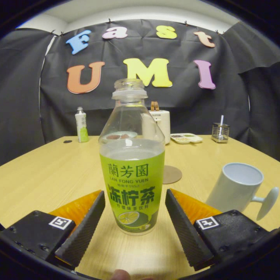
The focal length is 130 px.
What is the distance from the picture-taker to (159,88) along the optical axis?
0.78m

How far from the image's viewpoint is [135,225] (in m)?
0.11

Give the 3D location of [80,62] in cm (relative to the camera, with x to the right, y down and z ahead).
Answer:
(-47.2, -72.4, 72.1)

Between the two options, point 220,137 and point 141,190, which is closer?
point 141,190

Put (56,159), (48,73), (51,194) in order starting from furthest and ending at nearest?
1. (48,73)
2. (56,159)
3. (51,194)

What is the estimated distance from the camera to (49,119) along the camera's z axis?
2.546 ft

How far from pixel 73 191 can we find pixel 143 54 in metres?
1.03

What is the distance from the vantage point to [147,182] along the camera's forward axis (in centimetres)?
10.1

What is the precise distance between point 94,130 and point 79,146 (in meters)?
0.29

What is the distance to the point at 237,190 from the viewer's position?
95mm

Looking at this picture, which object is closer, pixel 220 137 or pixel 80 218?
pixel 80 218

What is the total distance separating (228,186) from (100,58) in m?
1.09

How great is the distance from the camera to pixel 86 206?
0.10 metres

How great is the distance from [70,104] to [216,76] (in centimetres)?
115.0

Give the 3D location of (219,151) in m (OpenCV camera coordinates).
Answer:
(0.328, 0.052, 0.436)

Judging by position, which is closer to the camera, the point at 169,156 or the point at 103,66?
the point at 169,156

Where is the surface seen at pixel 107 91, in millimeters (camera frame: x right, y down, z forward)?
(-224, -381, 785)

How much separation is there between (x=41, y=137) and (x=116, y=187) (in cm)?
101.7

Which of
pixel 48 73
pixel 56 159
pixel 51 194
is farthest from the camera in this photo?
pixel 48 73

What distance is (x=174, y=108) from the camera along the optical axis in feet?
2.63

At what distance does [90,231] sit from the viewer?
7.3cm

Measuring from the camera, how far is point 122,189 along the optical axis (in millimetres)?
100

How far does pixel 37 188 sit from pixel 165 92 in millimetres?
877
